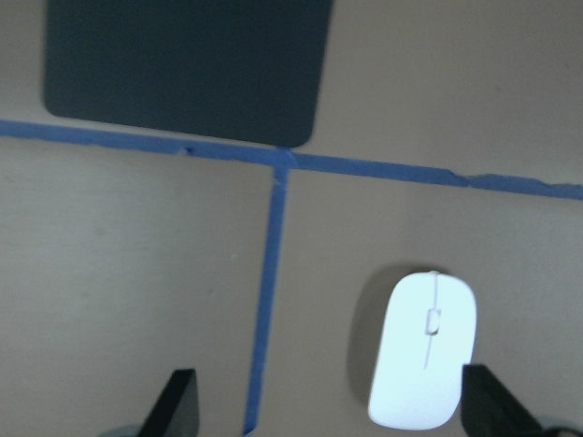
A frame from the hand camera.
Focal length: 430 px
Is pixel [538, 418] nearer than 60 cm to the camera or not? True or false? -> true
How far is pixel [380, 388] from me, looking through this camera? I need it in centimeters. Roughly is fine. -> approx. 29 cm
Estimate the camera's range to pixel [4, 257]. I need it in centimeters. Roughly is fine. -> approx. 29 cm
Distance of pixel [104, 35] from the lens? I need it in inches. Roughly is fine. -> approx. 10 in
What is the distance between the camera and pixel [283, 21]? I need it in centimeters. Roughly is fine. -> approx. 25 cm
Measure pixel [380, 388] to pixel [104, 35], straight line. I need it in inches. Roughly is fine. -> approx. 11 in
